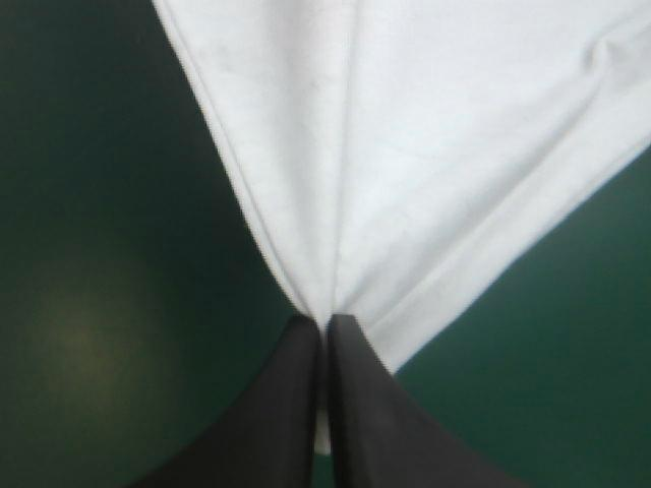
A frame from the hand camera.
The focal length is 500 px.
What's the distance from my viewpoint to the point at x=512, y=433? Round it. Reply in plain English.

The picture puts the point at x=512, y=433 at a depth of 27 cm.

distance the point at x=619, y=250 and the point at x=512, y=433
Round it. Reply in plain English.

The distance from the point at x=619, y=250 to the point at x=512, y=433 is 11 cm.

Tell me if the point at x=357, y=332 is nearer to the camera than 20 cm.

Yes.

Work out which of the point at x=338, y=369 and the point at x=539, y=358 is closer to the camera. Reply in plain English.

Between the point at x=338, y=369 and the point at x=539, y=358, the one closer to the camera is the point at x=338, y=369.

